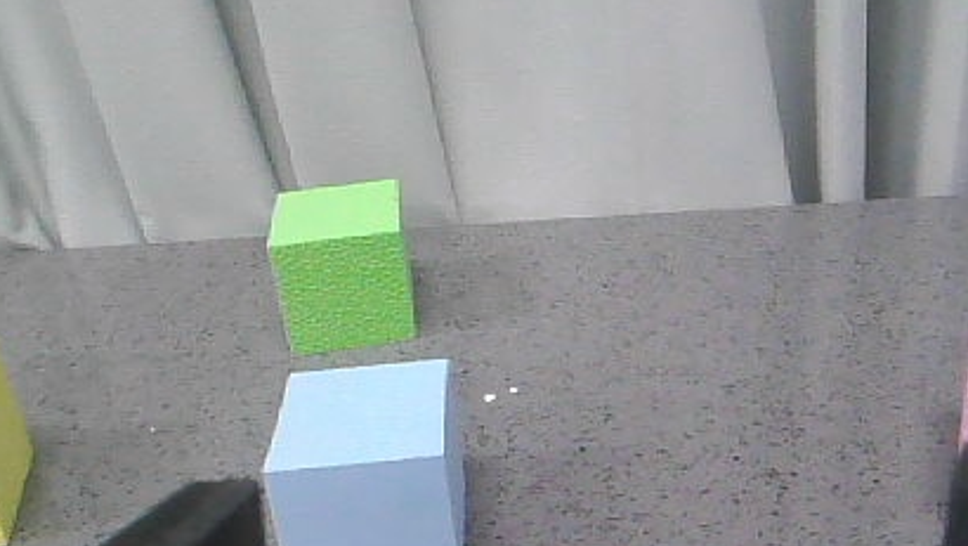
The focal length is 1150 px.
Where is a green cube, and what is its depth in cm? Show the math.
Location: (338, 249)
Opposite edges: (329, 188), (352, 345)
Apparent size = √((352 - 329)² + (345 - 188)²) = 159 px
Actual size ≈ 7.8 cm
Depth = focal length · actual size / apparent size = 1150 · 7.8 / 159 = 56.4 cm
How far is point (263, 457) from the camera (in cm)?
49.2
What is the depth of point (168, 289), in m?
0.631
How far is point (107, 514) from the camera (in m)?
0.465
